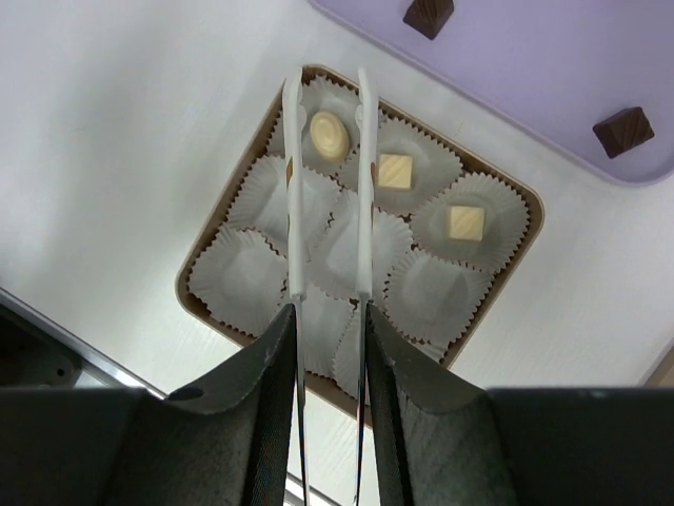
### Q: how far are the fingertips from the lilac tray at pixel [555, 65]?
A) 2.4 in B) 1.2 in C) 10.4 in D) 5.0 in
C) 10.4 in

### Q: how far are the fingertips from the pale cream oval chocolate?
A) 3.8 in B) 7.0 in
B) 7.0 in

